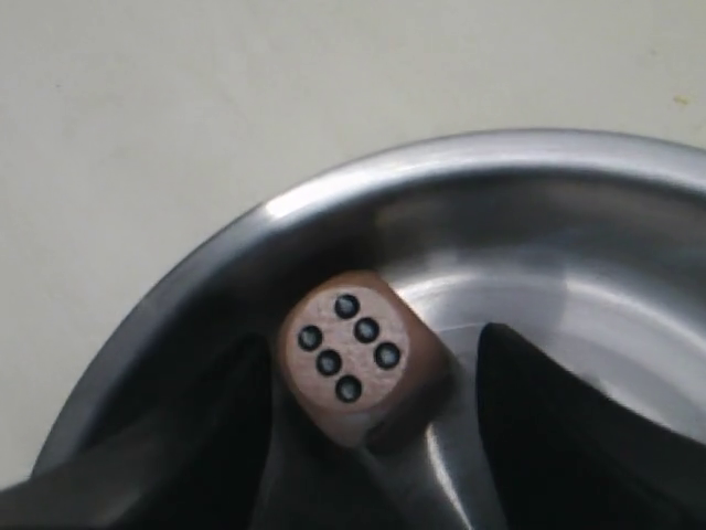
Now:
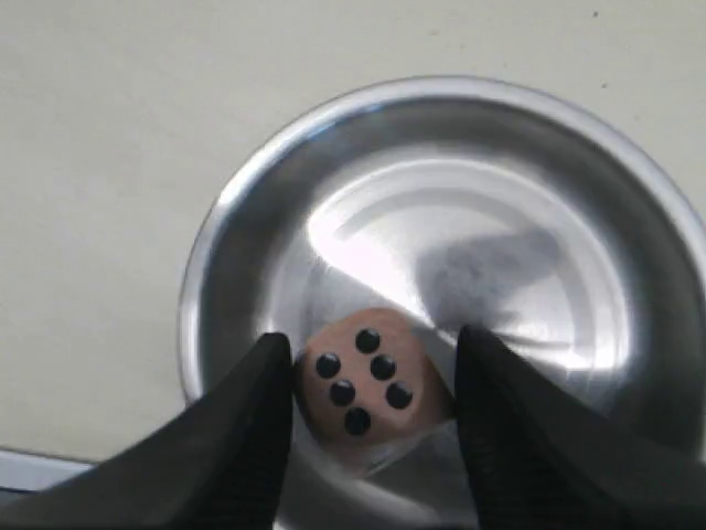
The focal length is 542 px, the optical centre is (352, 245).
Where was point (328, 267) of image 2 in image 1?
hidden
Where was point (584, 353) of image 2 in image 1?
out of view
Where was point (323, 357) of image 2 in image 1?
moved
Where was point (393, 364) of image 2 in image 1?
moved
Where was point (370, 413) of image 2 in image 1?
moved
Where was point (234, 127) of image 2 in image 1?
[326, 142]
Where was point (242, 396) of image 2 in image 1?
on the gripper
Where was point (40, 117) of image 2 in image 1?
[77, 27]
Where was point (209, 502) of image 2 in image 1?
on the gripper
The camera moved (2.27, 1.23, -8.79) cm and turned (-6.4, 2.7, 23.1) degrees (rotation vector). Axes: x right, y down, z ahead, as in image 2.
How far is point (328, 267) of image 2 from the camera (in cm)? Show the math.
Same point in image 1: hidden, so can't triangulate
Estimated depth ≈ 22.5 cm
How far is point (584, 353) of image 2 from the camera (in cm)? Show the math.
Same point in image 1: out of view, so can't triangulate
Estimated depth ≈ 20.7 cm
